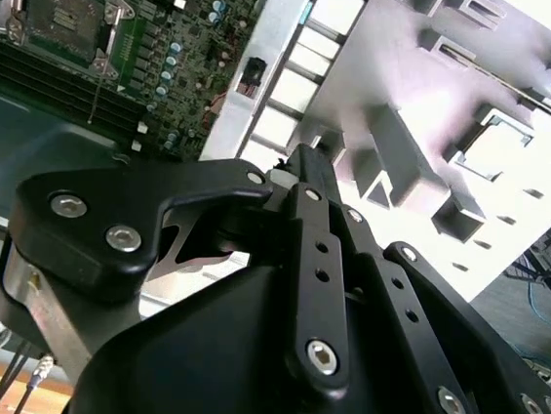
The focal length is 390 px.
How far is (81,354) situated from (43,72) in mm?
355

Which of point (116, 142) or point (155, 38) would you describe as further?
point (116, 142)

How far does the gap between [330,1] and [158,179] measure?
0.285m

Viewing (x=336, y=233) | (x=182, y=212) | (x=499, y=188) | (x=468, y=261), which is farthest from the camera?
(x=468, y=261)

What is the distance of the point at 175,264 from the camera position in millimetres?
104

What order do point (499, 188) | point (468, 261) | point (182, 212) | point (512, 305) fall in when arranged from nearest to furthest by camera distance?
point (182, 212)
point (499, 188)
point (468, 261)
point (512, 305)

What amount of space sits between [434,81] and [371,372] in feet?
1.081

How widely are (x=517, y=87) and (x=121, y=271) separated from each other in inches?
15.18

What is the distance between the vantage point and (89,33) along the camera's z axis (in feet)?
1.044

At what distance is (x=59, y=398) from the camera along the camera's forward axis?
0.819 m

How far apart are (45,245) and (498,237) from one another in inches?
18.90

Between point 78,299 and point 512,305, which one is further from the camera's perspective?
point 512,305

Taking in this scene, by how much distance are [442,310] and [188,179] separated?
2.91 inches

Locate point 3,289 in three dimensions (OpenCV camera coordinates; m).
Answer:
(-0.059, 0.018, 0.083)

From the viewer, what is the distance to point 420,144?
376 mm

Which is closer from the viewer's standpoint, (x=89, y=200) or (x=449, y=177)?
(x=89, y=200)

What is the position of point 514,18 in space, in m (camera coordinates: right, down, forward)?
(0.198, -0.156, 0.310)

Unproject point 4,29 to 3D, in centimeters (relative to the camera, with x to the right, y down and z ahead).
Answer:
(-22.4, -14.6, 31.3)

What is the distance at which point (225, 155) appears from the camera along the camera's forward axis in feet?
0.693

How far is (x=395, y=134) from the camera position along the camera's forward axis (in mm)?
318

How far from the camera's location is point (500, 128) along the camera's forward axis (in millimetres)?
349

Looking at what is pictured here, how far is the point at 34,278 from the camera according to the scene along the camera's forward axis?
74mm

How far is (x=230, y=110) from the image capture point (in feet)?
0.643
